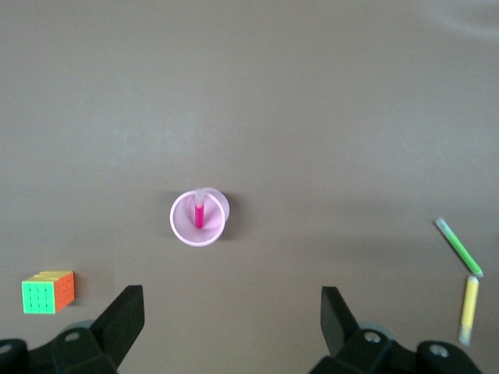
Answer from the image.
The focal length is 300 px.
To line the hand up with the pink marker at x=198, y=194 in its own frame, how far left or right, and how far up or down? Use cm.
You'd move 7.4cm left and 2.8cm up.
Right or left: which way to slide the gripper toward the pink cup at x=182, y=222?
Left, no doubt.
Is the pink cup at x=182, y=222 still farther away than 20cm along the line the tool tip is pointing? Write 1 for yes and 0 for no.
1
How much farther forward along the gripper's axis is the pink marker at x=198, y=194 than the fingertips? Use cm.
31.5cm ahead.
